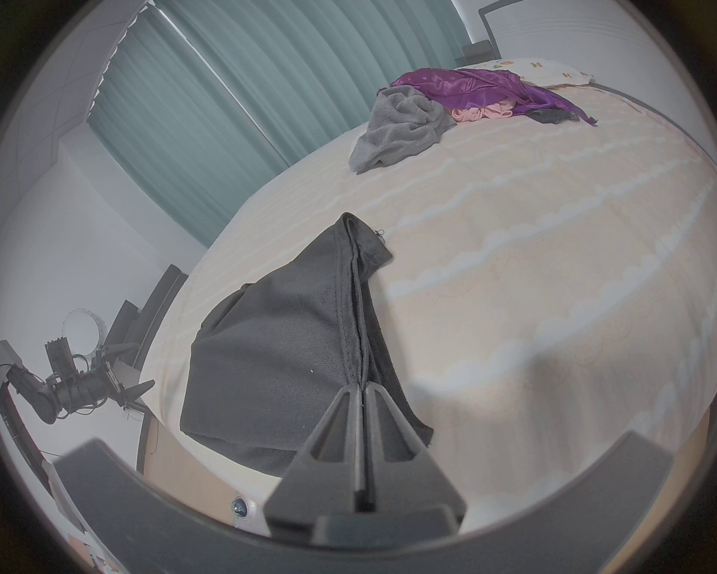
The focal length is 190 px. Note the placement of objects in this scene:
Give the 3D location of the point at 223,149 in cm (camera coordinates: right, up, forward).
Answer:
(-117.4, 119.4, 123.8)

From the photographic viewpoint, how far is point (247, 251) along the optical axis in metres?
0.41

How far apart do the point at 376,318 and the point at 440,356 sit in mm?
54

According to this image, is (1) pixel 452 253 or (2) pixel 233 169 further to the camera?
(2) pixel 233 169

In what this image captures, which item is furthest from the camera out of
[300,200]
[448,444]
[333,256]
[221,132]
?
[221,132]

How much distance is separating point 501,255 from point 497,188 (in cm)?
9.0

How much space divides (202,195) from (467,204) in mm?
2398

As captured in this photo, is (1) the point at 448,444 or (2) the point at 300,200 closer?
(1) the point at 448,444

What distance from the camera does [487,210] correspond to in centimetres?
14.7

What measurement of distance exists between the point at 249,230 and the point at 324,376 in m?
0.58

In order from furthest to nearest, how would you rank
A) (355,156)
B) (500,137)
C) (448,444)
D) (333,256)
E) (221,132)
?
(221,132) → (355,156) → (500,137) → (333,256) → (448,444)

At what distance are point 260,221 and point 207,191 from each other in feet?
5.84

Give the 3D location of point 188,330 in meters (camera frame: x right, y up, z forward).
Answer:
(-0.408, -0.104, 0.363)

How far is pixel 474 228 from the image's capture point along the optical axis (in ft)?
0.48

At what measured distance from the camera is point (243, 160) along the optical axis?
134.7 centimetres

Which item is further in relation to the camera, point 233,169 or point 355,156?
point 233,169

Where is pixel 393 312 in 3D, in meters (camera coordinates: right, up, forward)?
(0.026, -0.019, 0.142)

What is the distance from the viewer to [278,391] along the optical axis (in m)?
0.13

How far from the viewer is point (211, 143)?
117.3cm

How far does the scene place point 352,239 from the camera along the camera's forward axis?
17.5 cm

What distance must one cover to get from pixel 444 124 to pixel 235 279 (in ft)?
1.74

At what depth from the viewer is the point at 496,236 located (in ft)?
0.43

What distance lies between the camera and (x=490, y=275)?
0.384 ft
